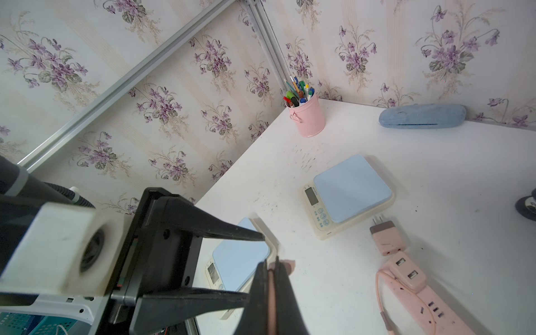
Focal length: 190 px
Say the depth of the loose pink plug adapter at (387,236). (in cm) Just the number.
32.7
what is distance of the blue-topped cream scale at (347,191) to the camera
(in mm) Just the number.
404
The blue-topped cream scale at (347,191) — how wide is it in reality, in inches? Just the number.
6.6
